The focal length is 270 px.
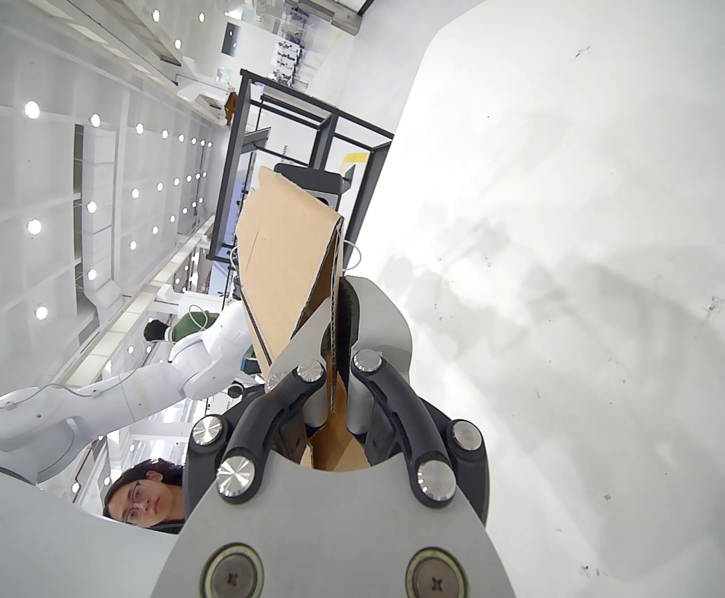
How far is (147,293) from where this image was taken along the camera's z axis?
193.72 inches

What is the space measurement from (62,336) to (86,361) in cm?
46.5

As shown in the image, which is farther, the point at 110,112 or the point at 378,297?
the point at 110,112

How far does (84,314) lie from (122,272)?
979mm

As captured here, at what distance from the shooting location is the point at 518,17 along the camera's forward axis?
30.0 centimetres

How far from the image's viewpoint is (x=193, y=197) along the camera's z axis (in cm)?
550.9

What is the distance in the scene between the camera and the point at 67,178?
10.731 ft

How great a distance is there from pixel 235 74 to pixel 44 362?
533.7 cm

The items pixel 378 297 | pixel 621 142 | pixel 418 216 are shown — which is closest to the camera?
pixel 378 297

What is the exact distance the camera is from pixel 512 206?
0.28 meters

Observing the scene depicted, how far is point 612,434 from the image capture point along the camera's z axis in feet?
0.56

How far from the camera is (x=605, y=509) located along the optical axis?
16.2cm

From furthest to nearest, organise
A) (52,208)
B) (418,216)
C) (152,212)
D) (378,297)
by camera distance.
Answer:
1. (152,212)
2. (52,208)
3. (418,216)
4. (378,297)

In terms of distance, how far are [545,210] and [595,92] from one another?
0.11 metres

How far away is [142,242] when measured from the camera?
5.03m

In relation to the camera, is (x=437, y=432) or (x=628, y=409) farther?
(x=628, y=409)

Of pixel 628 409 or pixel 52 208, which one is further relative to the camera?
pixel 52 208

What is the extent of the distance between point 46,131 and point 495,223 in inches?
185.23

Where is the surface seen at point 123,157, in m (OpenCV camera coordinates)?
(-3.410, -2.055, 4.081)

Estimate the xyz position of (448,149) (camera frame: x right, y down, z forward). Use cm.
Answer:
(15.5, -21.1, 39.7)

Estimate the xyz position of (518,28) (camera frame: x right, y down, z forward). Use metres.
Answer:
(0.217, -0.323, 0.300)

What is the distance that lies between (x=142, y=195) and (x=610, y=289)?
6.13 meters

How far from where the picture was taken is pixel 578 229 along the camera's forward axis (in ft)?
0.71
